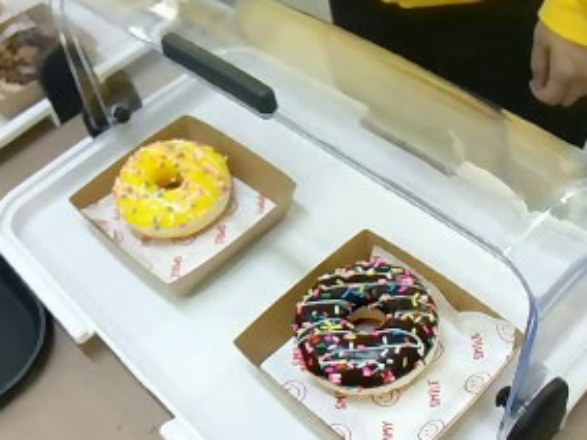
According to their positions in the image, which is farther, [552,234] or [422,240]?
[422,240]

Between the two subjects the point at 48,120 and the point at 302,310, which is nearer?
the point at 302,310

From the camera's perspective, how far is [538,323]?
0.347m

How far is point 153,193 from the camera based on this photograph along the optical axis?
0.559 metres

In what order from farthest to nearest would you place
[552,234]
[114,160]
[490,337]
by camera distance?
[114,160] > [490,337] > [552,234]

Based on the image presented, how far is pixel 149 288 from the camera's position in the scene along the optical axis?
0.560 metres

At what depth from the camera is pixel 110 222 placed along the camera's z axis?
595 millimetres

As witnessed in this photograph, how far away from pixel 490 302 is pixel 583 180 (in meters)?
0.139

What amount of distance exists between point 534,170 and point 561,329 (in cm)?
8.9

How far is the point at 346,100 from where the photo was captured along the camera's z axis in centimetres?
40.7

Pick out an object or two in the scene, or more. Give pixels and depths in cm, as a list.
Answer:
- yellow donut [168,189]: 58.3 cm

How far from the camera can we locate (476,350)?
46.9 centimetres

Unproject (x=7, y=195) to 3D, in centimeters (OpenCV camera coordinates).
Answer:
(-25.9, -2.4, 65.2)

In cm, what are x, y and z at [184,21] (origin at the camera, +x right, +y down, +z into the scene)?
(-7.2, -13.5, 49.5)

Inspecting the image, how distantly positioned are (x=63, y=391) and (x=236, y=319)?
139 millimetres

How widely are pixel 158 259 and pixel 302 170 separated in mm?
139

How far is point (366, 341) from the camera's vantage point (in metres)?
0.475

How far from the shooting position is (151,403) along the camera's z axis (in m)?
0.509
